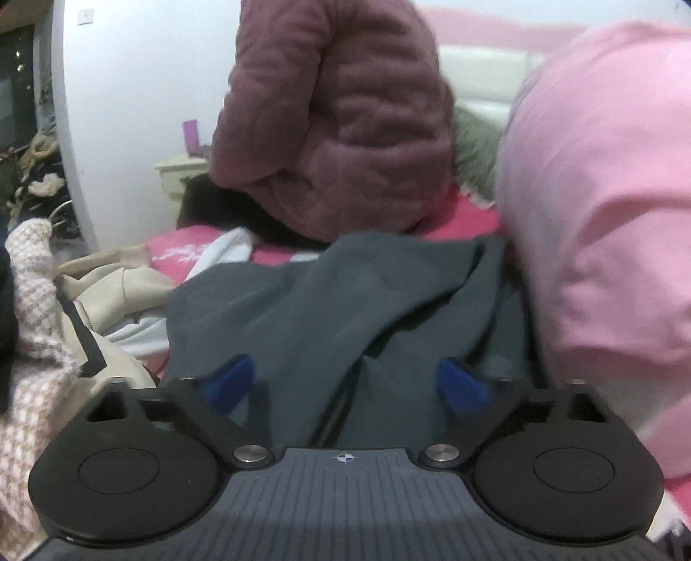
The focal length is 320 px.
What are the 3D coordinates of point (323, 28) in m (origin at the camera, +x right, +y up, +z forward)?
(-0.029, 0.333, 0.320)

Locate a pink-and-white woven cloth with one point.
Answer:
(30,302)

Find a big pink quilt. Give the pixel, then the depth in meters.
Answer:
[605, 194], 0.115 meters

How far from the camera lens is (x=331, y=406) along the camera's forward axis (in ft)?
0.466

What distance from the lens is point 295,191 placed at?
483 millimetres

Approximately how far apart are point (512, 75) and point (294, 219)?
0.766 meters

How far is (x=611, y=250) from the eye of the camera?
0.115 m

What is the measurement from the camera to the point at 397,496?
47 millimetres

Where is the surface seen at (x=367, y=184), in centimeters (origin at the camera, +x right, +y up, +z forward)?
(3.0, 14.2, 44.1)

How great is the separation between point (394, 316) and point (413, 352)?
0.073 feet

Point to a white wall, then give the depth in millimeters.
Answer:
(143, 86), 1052 millimeters

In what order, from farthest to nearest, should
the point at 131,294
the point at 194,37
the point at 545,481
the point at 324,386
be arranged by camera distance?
the point at 194,37
the point at 131,294
the point at 324,386
the point at 545,481

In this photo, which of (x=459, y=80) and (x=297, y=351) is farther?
(x=459, y=80)

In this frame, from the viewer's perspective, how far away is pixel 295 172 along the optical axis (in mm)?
470

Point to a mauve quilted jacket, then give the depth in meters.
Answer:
[337,117], 0.419 meters

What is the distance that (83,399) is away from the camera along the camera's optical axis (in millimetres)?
164

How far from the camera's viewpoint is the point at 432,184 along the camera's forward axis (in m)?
0.478

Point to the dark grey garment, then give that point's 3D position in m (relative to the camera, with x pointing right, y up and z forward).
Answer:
(346, 302), at (0.000, -0.010, 0.195)

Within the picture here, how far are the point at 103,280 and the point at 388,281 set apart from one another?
284 millimetres

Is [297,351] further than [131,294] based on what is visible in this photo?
No

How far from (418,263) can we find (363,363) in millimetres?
121

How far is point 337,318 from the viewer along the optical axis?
0.598ft
